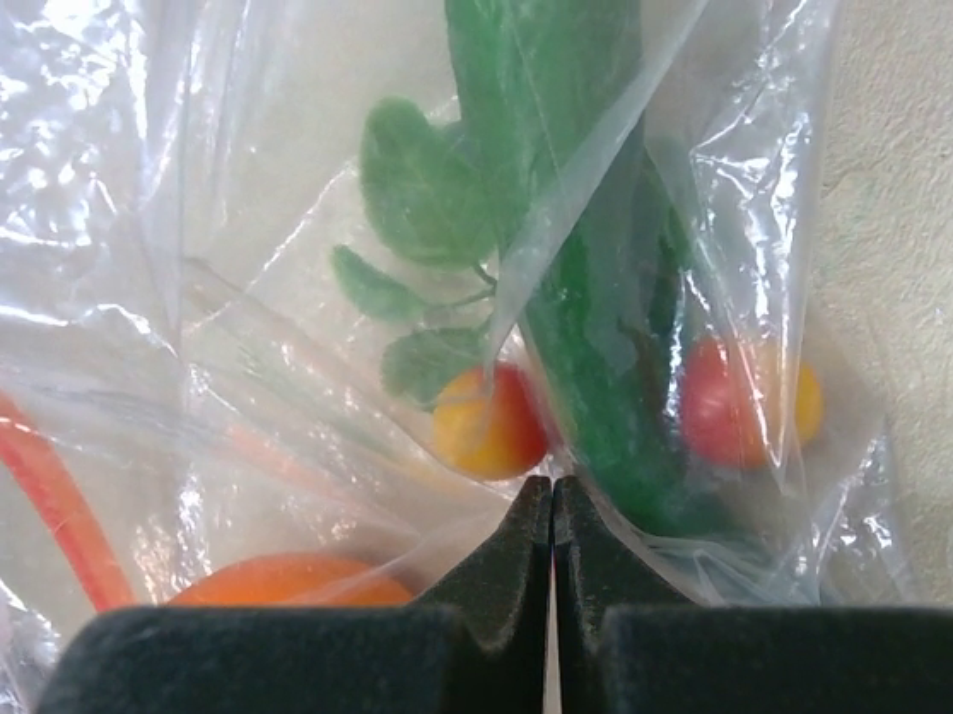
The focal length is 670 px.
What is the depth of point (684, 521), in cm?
13.3
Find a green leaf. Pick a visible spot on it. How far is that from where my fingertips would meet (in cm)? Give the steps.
Where the fingertips would meet: at (552, 490), depth ≈ 15.0 cm
Green leaf: at (422, 192), depth ≈ 14.7 cm
Forward = object depth − fingertip depth = 14.7 − 15.0 = -0.3 cm
Right of the fingertips ≈ -2.9 cm
Down from the fingertips ≈ -6.6 cm
Total distance = √(forward² + right² + down²) = √((-0.3)² + (-2.9)² + (-6.6)²) = 7.2 cm
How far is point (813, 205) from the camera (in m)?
0.122
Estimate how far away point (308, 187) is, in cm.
16.9
